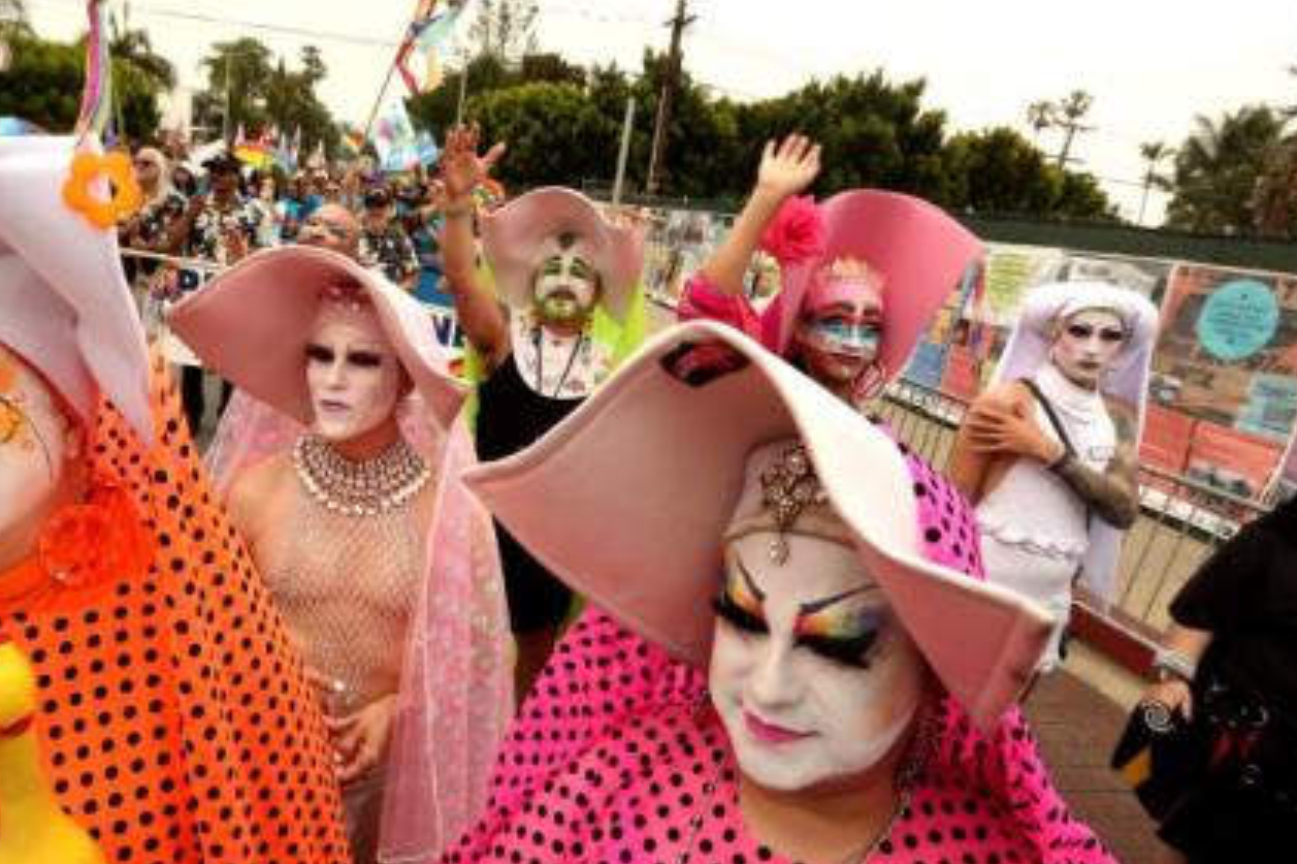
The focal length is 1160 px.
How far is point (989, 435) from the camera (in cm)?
215.2
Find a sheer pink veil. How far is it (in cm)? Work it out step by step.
Location: (438, 639)
Edges: (400, 404), (468, 825)
Size in the image = sqrt((468 - 400)^2 + (825 - 404)^2) = 426 px
True size: about 59.9 cm
Depth = focal length * true size / size in the image = 1160 * 59.9 / 426 = 163.1 cm
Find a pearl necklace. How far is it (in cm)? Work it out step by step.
Location: (360, 478)
Edges: (298, 472), (425, 484)
Size in the image = sqrt((425 - 298)^2 + (484 - 472)^2) = 128 px
True size: about 18.2 cm
Depth = focal length * true size / size in the image = 1160 * 18.2 / 128 = 164.9 cm
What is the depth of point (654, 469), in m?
1.094
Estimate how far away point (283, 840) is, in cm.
115.6
